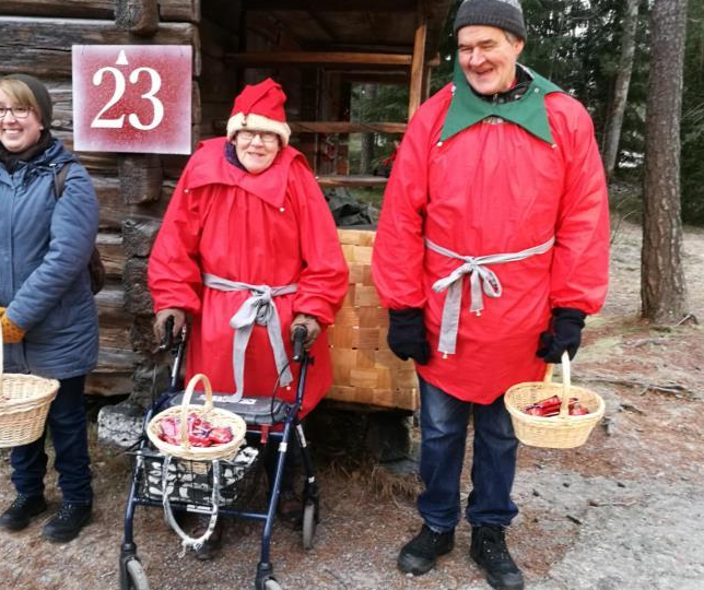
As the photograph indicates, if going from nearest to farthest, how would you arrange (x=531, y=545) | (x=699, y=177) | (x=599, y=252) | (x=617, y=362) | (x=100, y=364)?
(x=599, y=252) → (x=531, y=545) → (x=100, y=364) → (x=617, y=362) → (x=699, y=177)

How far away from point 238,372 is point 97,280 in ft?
3.13

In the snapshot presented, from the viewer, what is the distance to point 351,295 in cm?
357

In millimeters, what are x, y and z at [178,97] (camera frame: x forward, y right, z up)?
(3629, -925, 1053)

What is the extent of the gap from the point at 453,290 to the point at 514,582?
135 cm

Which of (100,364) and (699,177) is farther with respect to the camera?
(699,177)

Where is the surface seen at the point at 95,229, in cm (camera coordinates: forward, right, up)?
(314, -119, 30)

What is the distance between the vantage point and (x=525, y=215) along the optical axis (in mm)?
2596

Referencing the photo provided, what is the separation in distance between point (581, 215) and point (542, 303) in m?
0.37

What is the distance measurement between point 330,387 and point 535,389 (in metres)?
1.15

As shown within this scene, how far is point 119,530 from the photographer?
3.42m

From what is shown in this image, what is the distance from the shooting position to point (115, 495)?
147 inches

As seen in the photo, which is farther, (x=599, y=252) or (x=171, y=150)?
(x=171, y=150)

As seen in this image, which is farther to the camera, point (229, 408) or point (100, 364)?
point (100, 364)

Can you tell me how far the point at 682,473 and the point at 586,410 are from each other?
74.2 inches

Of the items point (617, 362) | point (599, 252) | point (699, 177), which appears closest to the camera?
point (599, 252)

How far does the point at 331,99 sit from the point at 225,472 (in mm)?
8669

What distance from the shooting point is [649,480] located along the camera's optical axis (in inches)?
162

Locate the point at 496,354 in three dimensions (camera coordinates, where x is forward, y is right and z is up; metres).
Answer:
(2.74, 0.58, -0.24)

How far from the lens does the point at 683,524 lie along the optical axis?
11.8 feet

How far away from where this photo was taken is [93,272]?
3344 millimetres

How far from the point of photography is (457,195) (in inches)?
104

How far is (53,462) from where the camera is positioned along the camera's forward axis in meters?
4.13
